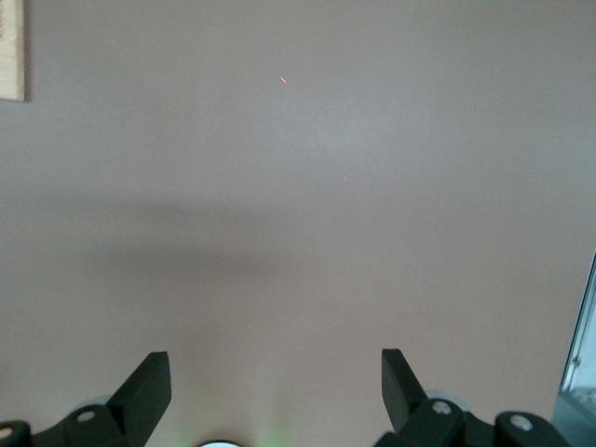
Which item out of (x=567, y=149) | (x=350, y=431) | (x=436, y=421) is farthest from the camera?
(x=350, y=431)

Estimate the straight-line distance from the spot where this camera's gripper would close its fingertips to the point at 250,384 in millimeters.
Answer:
585

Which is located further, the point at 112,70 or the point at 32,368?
the point at 32,368

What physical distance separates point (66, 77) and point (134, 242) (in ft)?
0.941

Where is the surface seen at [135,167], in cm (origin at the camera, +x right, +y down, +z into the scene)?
(-27.8, -9.8, 60.6)

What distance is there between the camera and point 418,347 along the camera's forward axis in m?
0.695

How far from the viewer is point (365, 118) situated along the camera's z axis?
614 mm

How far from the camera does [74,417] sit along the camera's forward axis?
0.102 metres

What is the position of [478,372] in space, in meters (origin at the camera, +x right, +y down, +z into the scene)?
(0.355, 0.293, 0.713)

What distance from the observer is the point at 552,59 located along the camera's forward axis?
61.4 cm

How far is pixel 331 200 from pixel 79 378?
0.573 meters

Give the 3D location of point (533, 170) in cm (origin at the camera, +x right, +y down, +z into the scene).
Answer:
(42.2, -9.8, 64.7)

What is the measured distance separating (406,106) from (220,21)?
336mm

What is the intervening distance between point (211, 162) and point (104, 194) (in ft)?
0.626

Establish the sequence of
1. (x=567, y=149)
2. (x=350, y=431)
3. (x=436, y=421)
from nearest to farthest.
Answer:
(x=436, y=421)
(x=567, y=149)
(x=350, y=431)

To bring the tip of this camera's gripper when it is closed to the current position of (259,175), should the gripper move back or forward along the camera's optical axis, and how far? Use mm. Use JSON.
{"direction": "forward", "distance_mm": 457}

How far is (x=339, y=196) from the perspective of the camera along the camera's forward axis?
25.00 inches

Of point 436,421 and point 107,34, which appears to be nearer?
point 436,421

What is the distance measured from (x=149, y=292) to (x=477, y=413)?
0.690m

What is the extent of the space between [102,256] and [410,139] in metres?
0.575

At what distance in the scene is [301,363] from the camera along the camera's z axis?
687 mm

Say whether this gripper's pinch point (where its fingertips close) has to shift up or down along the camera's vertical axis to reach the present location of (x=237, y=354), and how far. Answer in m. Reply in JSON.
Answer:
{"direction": "down", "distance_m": 0.184}

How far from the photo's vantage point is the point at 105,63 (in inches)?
22.64

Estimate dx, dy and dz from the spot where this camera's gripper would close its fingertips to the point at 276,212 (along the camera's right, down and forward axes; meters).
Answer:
(-0.032, -0.081, 0.470)

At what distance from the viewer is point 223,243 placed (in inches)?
25.12

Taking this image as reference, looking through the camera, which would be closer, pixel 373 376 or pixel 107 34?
pixel 107 34

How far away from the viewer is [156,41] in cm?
57.4
